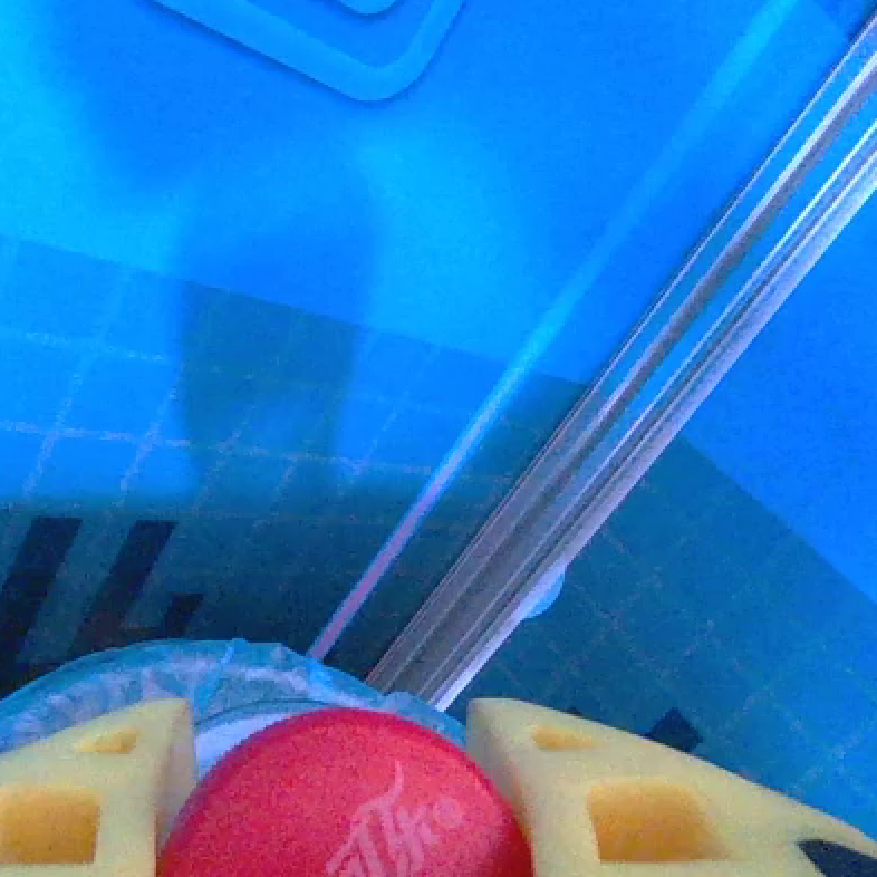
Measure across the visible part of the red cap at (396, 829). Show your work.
True size ≈ 2.6 cm
Opposite edges: (175, 829), (521, 829)
Apparent size = 521 − 175 = 346 px
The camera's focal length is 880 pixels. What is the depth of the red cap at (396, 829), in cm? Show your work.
Distance from the camera = focal length × true size ÷ apparent size = 880 × 2.6 ÷ 346 = 6.6 cm
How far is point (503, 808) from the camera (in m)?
0.07
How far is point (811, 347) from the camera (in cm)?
40.8
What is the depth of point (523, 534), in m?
0.48
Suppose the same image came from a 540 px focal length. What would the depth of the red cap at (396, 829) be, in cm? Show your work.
Distance from the camera = focal length × true size ÷ apparent size = 540 × 2.6 ÷ 346 = 4.1 cm
